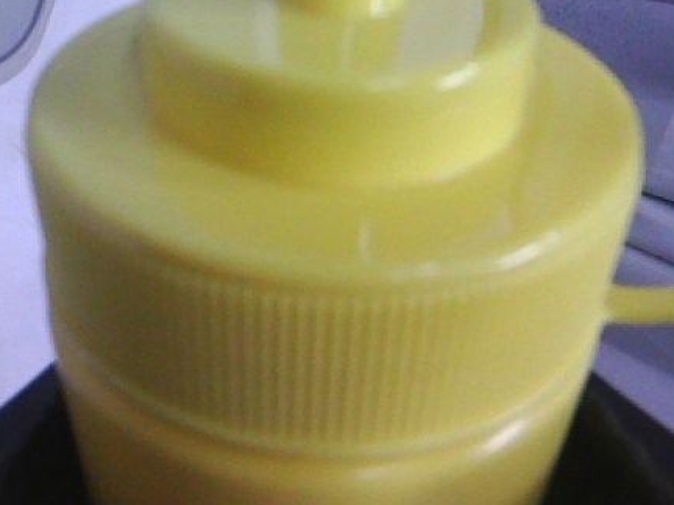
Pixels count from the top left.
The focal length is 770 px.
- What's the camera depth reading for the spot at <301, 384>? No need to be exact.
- Roughly 6 cm.
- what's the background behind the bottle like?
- It's a blurry, pale whitish-lavender area on the left and a bluish-grey area on the right, with dark patches low on both sides.
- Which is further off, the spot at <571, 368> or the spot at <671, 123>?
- The spot at <671, 123> sits farther back.
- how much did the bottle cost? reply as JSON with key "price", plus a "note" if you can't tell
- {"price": null, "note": "can't tell the price from the photo"}
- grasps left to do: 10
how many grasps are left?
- There are 10 grasps left to do.
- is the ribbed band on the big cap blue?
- No, it's yellow.
